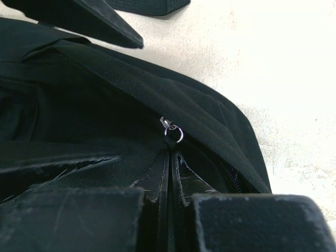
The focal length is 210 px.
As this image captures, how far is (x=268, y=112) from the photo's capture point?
0.681 ft

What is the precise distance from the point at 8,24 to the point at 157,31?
0.454ft

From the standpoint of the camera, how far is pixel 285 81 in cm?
20.2

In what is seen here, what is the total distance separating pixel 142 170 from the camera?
0.16m

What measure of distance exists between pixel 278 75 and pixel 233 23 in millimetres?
70

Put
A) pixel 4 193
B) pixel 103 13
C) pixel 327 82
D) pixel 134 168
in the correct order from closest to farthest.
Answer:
pixel 4 193 < pixel 103 13 < pixel 134 168 < pixel 327 82

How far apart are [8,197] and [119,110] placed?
0.311 feet

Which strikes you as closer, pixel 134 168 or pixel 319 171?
pixel 134 168

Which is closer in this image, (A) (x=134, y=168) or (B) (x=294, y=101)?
(A) (x=134, y=168)

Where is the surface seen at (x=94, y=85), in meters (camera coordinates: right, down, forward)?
(-0.057, -0.032, 0.165)

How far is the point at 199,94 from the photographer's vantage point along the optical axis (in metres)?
0.19

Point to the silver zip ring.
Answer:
(173,134)

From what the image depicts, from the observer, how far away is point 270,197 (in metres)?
0.03

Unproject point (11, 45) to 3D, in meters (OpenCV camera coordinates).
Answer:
(-0.134, -0.069, 0.181)

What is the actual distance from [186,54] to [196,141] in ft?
0.41

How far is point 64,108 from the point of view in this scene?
0.570 feet

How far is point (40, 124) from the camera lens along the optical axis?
17.8cm

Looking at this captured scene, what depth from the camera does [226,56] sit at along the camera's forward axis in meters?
0.21
